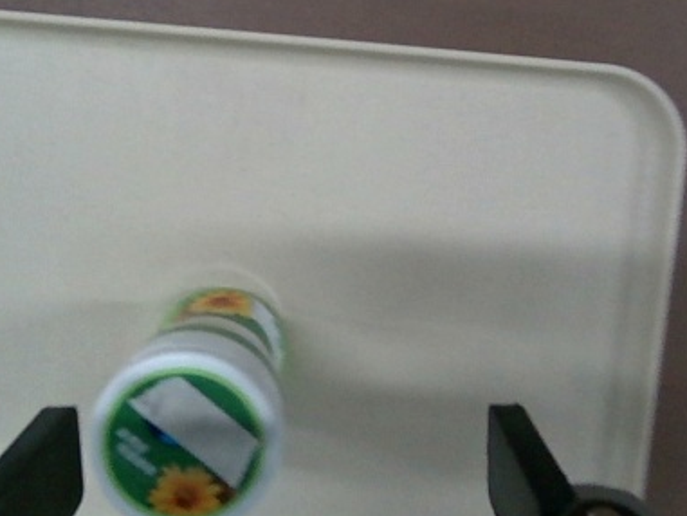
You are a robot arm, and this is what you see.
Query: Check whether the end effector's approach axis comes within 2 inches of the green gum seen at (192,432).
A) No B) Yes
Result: B)
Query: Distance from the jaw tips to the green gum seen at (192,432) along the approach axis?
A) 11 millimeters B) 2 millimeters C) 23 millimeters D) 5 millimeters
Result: C)
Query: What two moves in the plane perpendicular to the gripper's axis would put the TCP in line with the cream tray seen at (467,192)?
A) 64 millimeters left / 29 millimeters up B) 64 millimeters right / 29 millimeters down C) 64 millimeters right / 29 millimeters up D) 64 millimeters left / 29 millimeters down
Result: C)
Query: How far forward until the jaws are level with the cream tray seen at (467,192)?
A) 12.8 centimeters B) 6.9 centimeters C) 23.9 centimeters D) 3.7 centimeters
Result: A)
